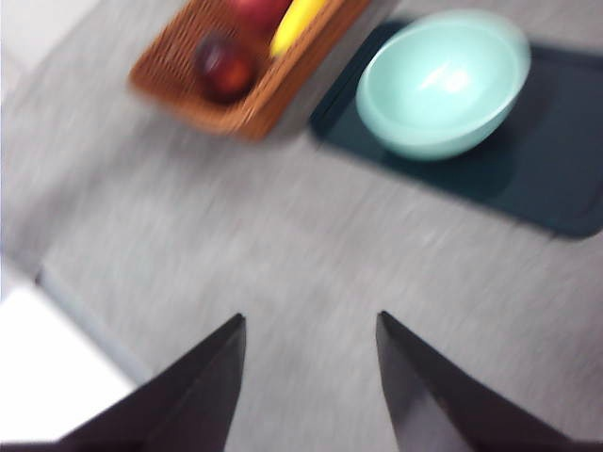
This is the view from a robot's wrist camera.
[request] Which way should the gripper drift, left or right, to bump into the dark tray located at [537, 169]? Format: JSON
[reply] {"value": "right"}
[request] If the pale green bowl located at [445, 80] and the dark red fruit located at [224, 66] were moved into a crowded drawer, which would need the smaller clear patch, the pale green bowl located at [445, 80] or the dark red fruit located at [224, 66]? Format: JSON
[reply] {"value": "the dark red fruit"}
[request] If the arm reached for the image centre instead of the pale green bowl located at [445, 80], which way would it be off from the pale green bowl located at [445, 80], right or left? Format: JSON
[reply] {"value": "left"}
